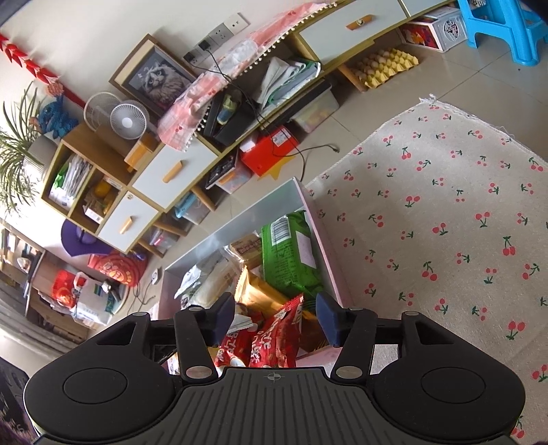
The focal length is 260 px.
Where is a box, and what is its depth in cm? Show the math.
Location: (271, 147)
Edges: (248, 167), (289, 132)
Apparent size = √((289 − 248)² + (167 − 132)²) = 54 px
Real size ≈ 21.9 cm
Depth = focal length × real size ÷ apparent size = 260 × 21.9 ÷ 54 = 105.4 cm
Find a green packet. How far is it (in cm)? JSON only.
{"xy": [290, 268], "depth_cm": 22.2}
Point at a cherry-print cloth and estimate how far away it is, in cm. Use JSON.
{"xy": [434, 212], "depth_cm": 20.0}
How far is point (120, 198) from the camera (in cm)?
99.2
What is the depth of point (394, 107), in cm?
75.8
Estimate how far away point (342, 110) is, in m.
0.93
